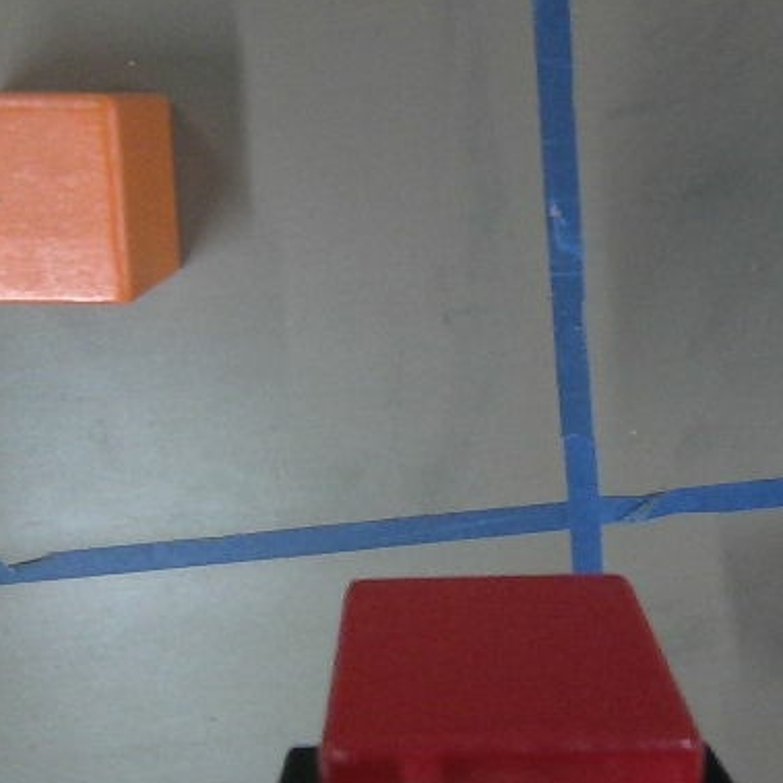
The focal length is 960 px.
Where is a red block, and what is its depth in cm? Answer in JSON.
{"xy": [511, 750], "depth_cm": 12.4}
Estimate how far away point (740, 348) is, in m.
0.287
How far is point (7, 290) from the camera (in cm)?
23.4
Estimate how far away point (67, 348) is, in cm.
28.9
